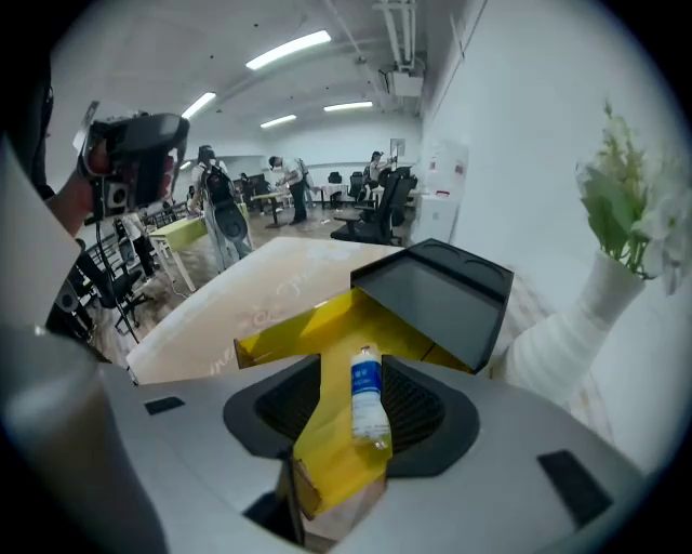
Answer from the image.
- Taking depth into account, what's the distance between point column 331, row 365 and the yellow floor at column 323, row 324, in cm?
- I'd say 7 centimeters.
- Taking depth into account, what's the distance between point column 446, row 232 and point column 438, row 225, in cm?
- I'd say 9 centimeters.
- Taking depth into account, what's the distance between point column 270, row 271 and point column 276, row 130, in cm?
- I'd say 675 centimeters.
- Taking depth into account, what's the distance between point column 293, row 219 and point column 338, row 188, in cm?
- I'd say 184 centimeters.
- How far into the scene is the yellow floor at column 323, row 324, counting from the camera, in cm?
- 25 centimeters, roughly.
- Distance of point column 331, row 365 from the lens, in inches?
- Its depth is about 8 inches.
